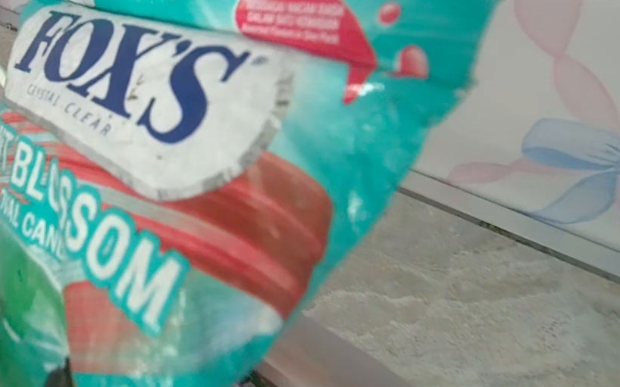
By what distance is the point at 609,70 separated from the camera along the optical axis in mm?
431

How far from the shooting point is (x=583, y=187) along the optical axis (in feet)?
1.701

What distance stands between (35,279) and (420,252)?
43.7 centimetres

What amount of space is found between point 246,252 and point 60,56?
5.9 centimetres

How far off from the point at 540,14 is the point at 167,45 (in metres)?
0.377

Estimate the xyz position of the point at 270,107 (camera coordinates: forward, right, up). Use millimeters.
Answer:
(77, -6, 12)

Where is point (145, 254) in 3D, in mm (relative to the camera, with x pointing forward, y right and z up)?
(77, -25, -9)

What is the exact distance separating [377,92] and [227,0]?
0.029m

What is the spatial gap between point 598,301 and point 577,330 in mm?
31

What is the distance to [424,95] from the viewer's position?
75 mm

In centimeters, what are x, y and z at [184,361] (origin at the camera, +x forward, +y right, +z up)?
(7.3, -1.8, -2.2)

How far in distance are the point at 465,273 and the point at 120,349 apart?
1.475 ft

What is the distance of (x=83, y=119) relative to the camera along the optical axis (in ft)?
0.292

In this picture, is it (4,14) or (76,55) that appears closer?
(76,55)

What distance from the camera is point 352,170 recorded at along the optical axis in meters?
0.075

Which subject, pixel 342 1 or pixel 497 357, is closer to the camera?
pixel 342 1

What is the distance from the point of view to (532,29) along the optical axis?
42.2 cm

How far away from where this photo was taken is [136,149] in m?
0.082

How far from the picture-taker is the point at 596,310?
507mm

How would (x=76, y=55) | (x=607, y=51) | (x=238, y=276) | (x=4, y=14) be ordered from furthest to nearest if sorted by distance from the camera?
(x=4, y=14), (x=607, y=51), (x=76, y=55), (x=238, y=276)

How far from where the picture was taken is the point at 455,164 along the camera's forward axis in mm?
543

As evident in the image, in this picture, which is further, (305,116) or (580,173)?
(580,173)

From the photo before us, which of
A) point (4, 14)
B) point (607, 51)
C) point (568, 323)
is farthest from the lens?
point (4, 14)
